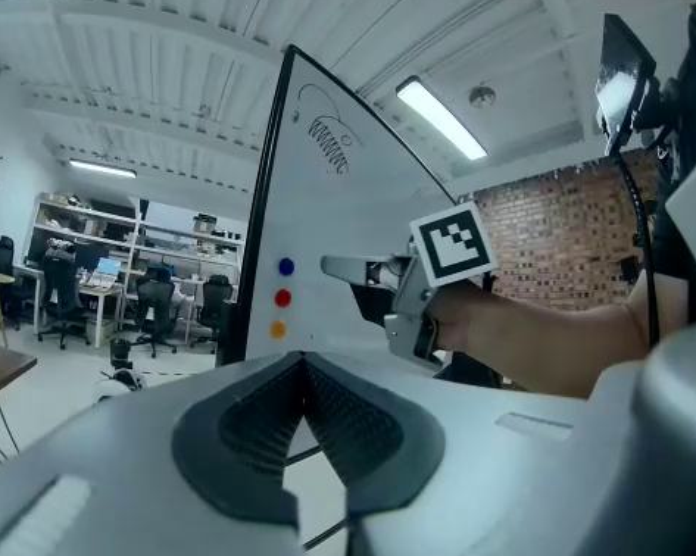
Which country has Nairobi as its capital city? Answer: Kenya
What is the distance between pixel x=253, y=128 and the red magnet at x=281, y=299, measured point to point? Report lengths in centimetres. Number only. Answer: 263.2
For this image, is the camera closer to the blue magnet at x=284, y=265 or not, when compared with pixel x=253, y=128? Reply YES or NO. Answer: YES
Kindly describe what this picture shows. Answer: The picture shows a wide-angle view from a gripper in an office-like room, where a person's arm is extended beside a gripping device in front of a whiteboard, with desks and chairs in the background.
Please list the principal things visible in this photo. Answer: In view are a whiteboard with coloured round pieces on it, gripper jaws, a person's arm, a black-and-white square marker, office chairs, desks, shelves, a laptop, ceiling lights and a brick wall.
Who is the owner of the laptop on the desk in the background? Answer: The photo does not reveal who owns the laptop.
